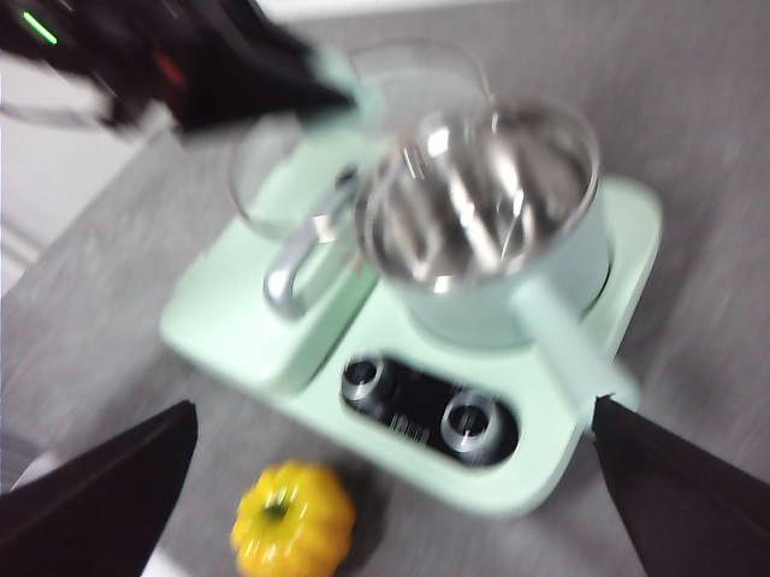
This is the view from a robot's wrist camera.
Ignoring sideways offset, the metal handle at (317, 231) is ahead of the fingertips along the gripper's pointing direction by 279 mm.
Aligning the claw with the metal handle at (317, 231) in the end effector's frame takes 57 mm to the left and 33 mm down.
